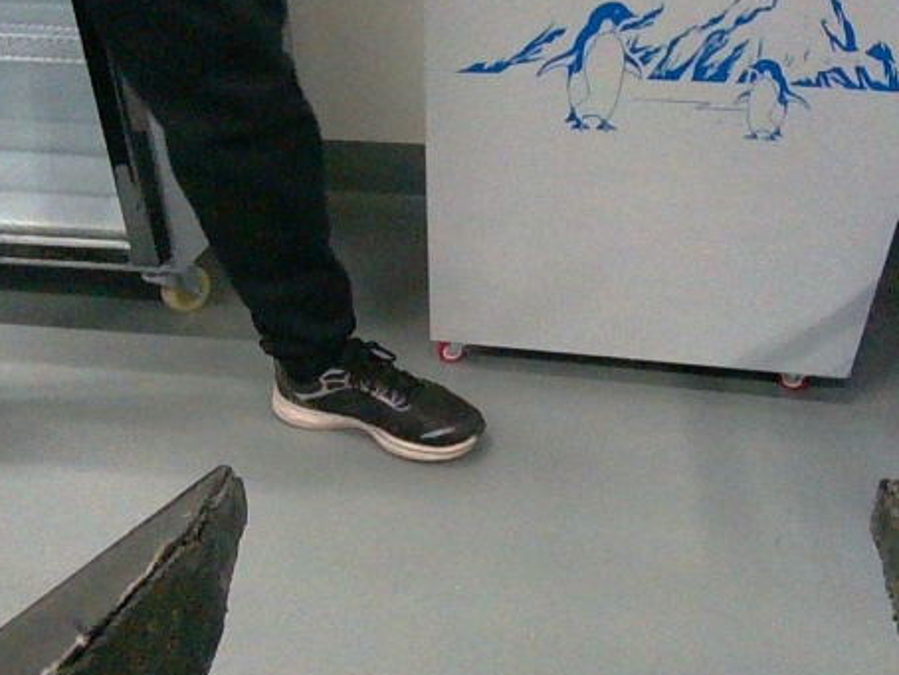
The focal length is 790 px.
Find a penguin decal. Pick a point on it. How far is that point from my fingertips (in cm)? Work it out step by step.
Where the fingertips would meet: at (555, 502), depth ~ 10.2 cm
Penguin decal: at (599, 58), depth ~ 80.4 cm
Forward = object depth - fingertip depth = 80.4 - 10.2 = 70.2 cm
Right of the fingertips ~ 10.6 cm
Down from the fingertips ~ -30.4 cm
Straight-line distance = sqrt(forward**2 + right**2 + down**2) = sqrt(70.2**2 + 10.6**2 + (-30.4)**2) = 77.2 cm
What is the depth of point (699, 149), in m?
0.84
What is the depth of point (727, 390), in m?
1.02
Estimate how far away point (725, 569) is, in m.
0.77
